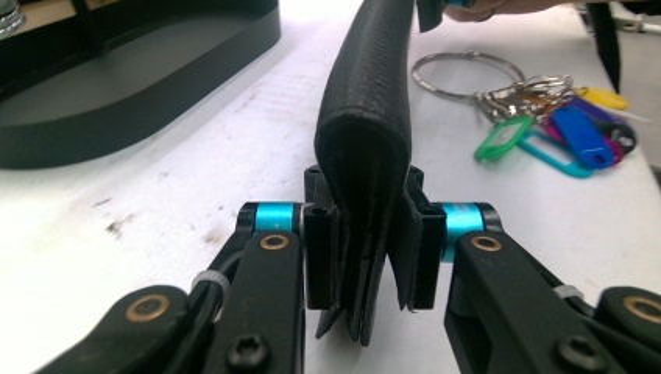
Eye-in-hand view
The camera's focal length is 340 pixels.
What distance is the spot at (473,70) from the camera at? 29.3 centimeters or so.
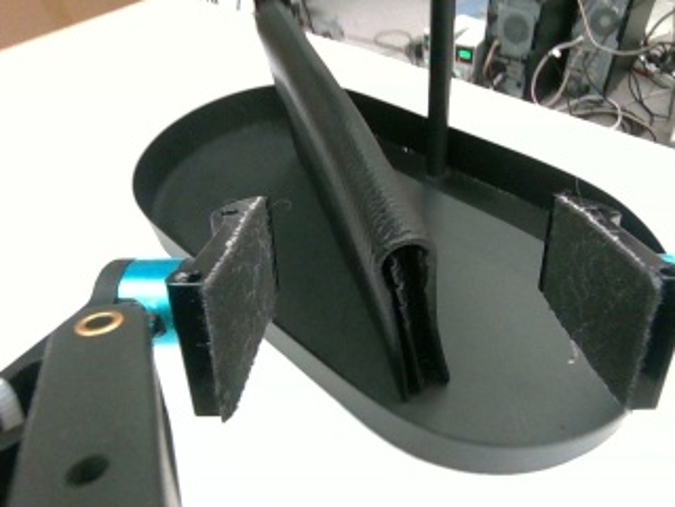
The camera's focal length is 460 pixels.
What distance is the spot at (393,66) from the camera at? 40.1 centimeters or so.
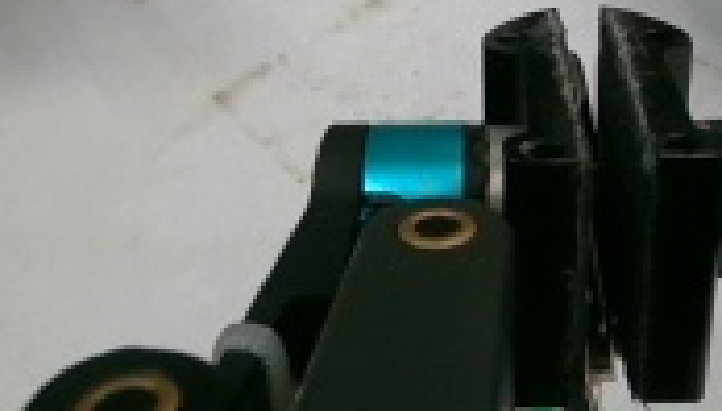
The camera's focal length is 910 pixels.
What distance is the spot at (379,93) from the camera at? 31.3 centimeters or so.
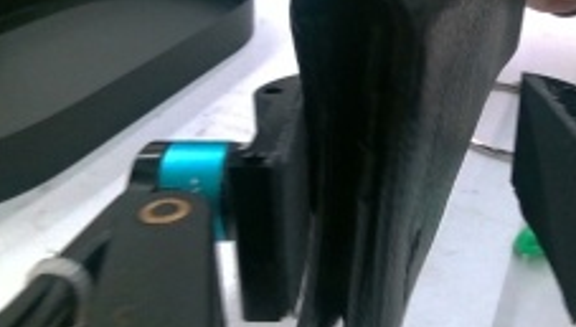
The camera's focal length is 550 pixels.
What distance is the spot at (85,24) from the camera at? 39.0 centimeters or so.
